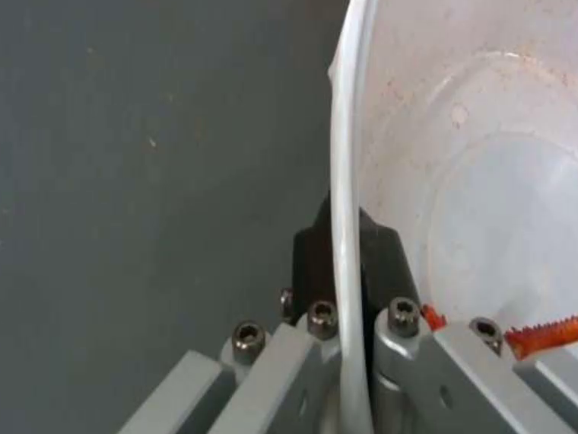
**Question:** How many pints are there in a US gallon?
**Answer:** There are 8 pints in a US gallon.

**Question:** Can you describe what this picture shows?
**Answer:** A robot gripper is holding the rim of a white container with some reddish-orange bits inside, above a dark grey surface.

**Question:** The thin white bowl at <533, 198> is how far from the camera in mm?
**Answer:** Estimated at 168 millimeters.

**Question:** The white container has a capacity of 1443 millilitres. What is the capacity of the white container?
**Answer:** The white container has a capacity of 1443 millilitres.

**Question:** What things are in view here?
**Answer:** A gripper with metal bolts, a white container, reddish-orange bits and a dark grey surface.

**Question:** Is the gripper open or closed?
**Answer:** Closed on the container's rim

